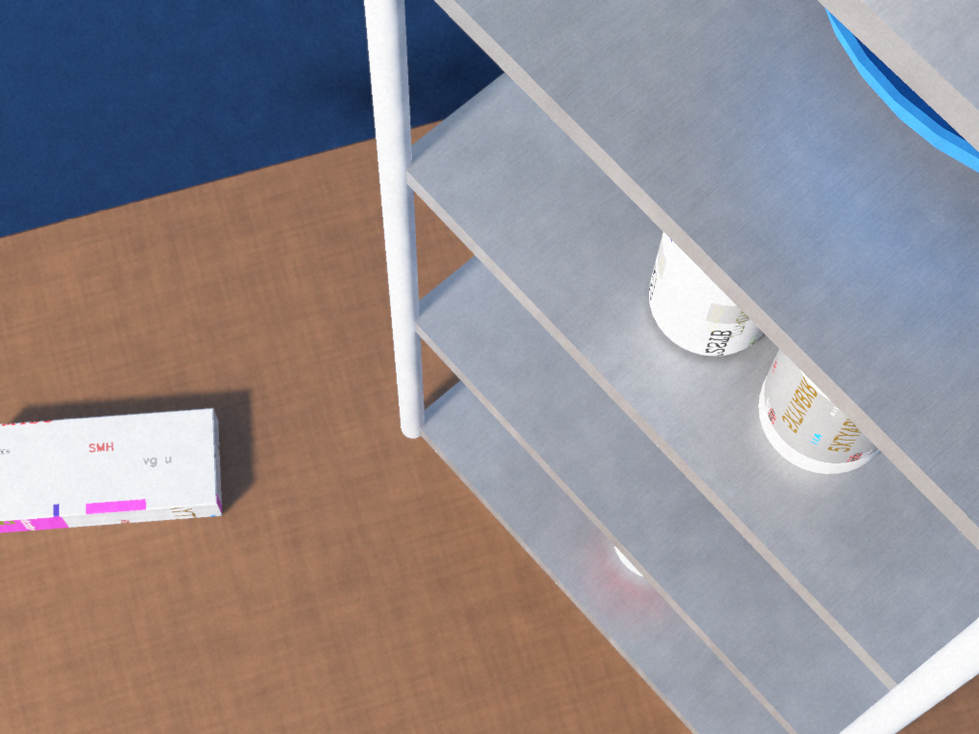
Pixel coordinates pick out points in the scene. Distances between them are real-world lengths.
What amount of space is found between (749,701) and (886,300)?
1.804 feet

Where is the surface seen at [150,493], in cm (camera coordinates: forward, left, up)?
(114.2, 20.1, -7.5)

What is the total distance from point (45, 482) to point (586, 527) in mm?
324

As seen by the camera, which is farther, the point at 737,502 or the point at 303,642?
the point at 303,642

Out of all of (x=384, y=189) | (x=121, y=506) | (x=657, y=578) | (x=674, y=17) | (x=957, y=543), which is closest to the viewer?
(x=674, y=17)

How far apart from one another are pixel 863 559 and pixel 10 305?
2.095 feet

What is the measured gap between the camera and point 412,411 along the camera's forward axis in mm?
1135

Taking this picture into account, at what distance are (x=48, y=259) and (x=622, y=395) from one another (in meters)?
0.547

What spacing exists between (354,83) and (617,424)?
2.715 feet

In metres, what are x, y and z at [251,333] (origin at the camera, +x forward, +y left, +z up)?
(1.206, 0.149, 0.021)

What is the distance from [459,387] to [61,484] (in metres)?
0.246

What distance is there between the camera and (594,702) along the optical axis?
1.132 meters

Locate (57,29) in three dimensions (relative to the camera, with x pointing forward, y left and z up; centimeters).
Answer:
(151.0, 33.9, 26.6)

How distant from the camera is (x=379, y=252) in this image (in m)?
1.226

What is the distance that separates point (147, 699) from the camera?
112.8 cm

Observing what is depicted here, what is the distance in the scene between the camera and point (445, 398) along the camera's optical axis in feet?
3.869

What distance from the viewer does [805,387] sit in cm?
71.8

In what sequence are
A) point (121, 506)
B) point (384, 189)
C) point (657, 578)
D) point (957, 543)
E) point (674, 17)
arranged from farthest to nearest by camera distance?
point (121, 506) → point (657, 578) → point (384, 189) → point (957, 543) → point (674, 17)

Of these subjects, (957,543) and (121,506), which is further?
(121,506)

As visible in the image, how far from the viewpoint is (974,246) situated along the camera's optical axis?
2.040ft

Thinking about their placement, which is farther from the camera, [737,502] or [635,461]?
[635,461]

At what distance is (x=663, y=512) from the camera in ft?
3.176

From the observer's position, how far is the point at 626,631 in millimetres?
1132
